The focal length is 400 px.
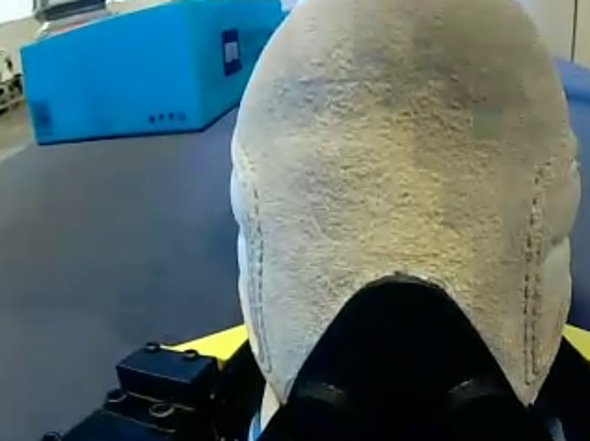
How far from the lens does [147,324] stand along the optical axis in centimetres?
16.8

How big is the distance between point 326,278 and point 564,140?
5.7 centimetres

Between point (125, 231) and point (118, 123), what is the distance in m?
0.25

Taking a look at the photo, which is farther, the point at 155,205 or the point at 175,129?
the point at 175,129

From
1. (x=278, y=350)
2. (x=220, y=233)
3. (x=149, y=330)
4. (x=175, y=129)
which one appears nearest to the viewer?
(x=278, y=350)

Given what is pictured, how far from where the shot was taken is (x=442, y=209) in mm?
68

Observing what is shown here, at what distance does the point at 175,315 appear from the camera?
6.76 inches

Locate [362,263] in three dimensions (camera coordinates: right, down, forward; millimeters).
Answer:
(12, 8, 73)

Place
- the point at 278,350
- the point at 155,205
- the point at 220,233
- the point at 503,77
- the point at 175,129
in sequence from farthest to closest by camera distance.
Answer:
the point at 175,129 > the point at 155,205 > the point at 220,233 > the point at 278,350 > the point at 503,77

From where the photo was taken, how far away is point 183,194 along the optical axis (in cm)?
28.3

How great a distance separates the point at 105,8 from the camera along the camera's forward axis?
271.1cm

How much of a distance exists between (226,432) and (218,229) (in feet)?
0.50

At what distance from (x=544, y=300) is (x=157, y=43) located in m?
0.41

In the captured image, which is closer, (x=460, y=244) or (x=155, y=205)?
(x=460, y=244)

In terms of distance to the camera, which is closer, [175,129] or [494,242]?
[494,242]

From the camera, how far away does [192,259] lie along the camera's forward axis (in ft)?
0.68

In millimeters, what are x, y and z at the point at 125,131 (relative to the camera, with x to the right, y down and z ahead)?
(-210, -98, 437)

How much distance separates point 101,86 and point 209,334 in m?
0.38

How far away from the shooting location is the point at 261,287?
8.4 centimetres

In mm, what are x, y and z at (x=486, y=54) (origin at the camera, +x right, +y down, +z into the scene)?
(34, -31, 61)

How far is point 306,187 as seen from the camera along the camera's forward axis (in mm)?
75

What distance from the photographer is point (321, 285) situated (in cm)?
7.6

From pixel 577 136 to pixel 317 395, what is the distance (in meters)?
0.36
